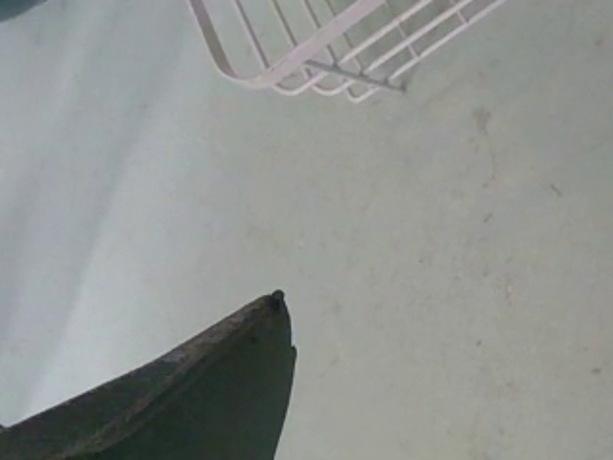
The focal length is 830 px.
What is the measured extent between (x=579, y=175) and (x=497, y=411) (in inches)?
4.80

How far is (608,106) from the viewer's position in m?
0.381

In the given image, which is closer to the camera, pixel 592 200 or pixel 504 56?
pixel 592 200

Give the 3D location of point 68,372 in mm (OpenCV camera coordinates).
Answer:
(-139, 87, 551)

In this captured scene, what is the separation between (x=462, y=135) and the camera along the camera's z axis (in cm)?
42.3

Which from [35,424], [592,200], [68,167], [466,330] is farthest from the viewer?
[68,167]

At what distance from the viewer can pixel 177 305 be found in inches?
20.10

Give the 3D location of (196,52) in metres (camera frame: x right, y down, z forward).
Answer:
(-0.062, -0.107, 0.525)

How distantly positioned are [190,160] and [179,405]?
42.3 cm

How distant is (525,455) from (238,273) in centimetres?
19.4

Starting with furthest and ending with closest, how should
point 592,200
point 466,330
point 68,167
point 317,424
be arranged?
point 68,167 → point 317,424 → point 466,330 → point 592,200

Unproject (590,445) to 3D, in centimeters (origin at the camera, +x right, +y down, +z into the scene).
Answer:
(13.1, 10.1, 36.7)

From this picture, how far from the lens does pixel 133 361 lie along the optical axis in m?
0.524

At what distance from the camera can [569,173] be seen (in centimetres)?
38.8

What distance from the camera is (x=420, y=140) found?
43.6 cm

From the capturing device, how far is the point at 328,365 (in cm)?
45.0

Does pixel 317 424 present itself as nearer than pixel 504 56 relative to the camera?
No

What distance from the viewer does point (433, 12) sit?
441mm

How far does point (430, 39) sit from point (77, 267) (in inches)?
10.40

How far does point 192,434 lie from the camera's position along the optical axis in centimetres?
10.7

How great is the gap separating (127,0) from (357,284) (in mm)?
250

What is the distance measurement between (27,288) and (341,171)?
9.24 inches
